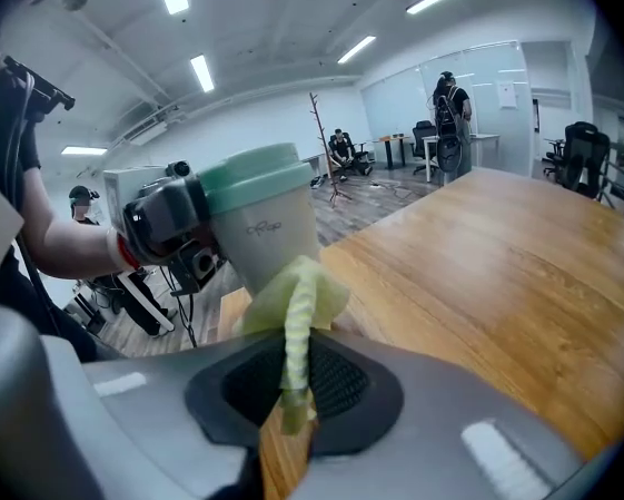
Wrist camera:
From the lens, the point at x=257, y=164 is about 0.08 m away.
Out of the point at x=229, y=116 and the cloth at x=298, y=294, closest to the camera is the cloth at x=298, y=294.
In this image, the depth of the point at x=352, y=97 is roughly 3.92 m.
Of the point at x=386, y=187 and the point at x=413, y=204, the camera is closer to the point at x=413, y=204.
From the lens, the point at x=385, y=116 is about 3.74 m away.
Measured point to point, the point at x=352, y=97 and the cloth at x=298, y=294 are 6.06 m apart.
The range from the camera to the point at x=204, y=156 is 3.39 m.
